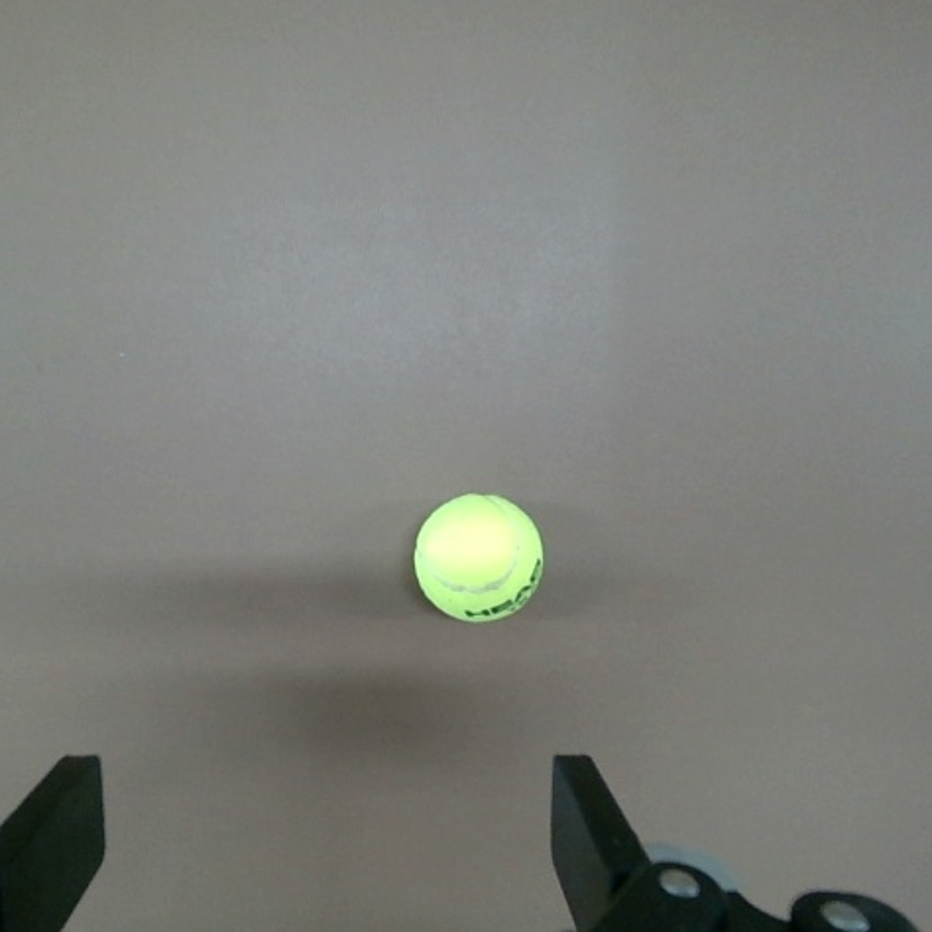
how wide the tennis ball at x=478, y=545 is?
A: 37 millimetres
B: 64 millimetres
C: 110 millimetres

B

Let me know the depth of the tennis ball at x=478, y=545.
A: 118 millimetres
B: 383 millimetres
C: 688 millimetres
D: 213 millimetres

B

